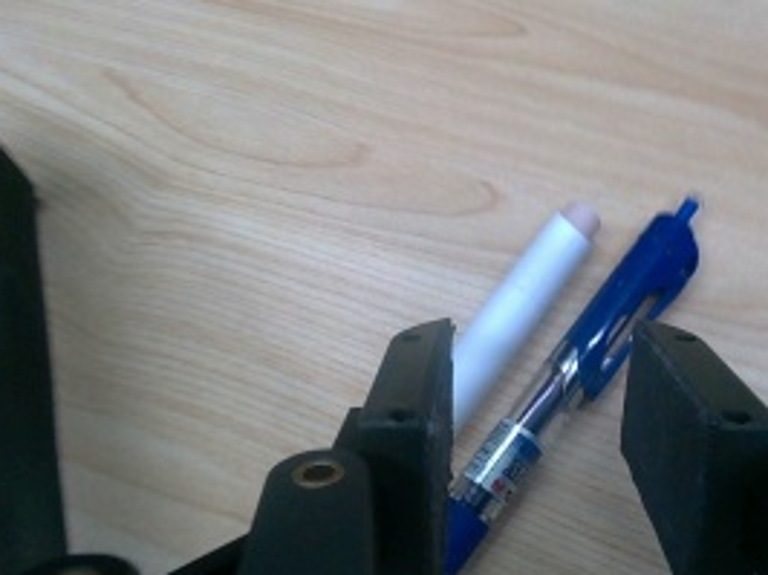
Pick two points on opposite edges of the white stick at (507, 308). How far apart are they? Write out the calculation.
True size ≈ 1.2 cm
Opposite edges: (491, 296), (533, 327)
Size in the image = √((533 - 491)² + (327 - 296)²) = 52 px
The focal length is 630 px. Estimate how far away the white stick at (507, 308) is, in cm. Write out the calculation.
Depth = focal length · true size / size in the image = 630 · 1.2 / 52 = 14.5 cm
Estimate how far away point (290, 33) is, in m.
0.205
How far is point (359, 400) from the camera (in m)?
0.150
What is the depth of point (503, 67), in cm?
19.1
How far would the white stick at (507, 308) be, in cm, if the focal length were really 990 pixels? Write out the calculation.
Depth = focal length · true size / size in the image = 990 · 1.2 / 52 = 22.8 cm
